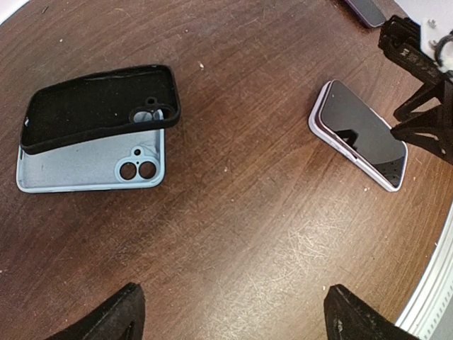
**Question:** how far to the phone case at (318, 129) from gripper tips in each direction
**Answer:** To get to the phone case at (318, 129): 8.7 centimetres to the right, 3.5 centimetres up and 17.3 centimetres forward.

